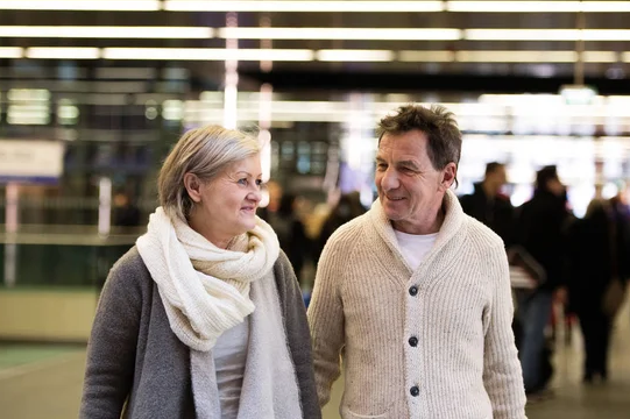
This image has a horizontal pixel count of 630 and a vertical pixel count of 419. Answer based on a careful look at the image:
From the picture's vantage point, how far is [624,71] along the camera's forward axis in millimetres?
15671

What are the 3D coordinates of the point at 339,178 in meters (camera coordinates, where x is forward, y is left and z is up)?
(20.18, -0.43, 0.54)

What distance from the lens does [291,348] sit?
284 centimetres

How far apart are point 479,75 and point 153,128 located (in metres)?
4.58

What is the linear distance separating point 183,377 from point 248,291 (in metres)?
0.26

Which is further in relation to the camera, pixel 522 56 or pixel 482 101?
pixel 482 101

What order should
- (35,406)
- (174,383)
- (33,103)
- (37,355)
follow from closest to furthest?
(174,383) → (35,406) → (37,355) → (33,103)

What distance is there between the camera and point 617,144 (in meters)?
30.1

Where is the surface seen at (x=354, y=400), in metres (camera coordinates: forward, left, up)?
(2.89, -0.10, -0.48)

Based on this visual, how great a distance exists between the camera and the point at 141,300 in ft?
8.65

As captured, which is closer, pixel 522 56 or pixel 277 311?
pixel 277 311

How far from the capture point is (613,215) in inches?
437

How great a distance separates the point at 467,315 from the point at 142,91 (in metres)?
11.7

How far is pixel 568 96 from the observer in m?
12.2

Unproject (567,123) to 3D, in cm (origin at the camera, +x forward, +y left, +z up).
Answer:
(2458, -537, 182)

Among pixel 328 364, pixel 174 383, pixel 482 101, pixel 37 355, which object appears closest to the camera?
pixel 174 383

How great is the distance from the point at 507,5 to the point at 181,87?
5089 mm

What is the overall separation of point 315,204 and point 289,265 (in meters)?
26.5

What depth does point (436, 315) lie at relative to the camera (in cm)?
288

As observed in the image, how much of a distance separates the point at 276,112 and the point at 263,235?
20345 millimetres

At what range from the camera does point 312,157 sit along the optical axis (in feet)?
97.7

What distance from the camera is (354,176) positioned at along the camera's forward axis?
2341 cm

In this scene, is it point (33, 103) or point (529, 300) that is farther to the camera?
point (33, 103)
